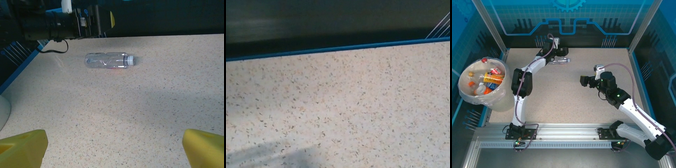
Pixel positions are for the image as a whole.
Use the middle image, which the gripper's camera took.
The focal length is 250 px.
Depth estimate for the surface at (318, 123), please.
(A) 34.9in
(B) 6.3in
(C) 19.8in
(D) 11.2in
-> D
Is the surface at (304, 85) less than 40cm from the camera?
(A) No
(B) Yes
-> B
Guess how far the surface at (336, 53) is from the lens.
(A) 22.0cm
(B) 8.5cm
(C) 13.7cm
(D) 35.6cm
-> D
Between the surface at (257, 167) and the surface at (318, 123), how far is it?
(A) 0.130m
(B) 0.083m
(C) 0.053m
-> B
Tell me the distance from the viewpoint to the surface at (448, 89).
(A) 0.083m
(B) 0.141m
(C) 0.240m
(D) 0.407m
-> D
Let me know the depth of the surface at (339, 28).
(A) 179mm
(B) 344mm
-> B
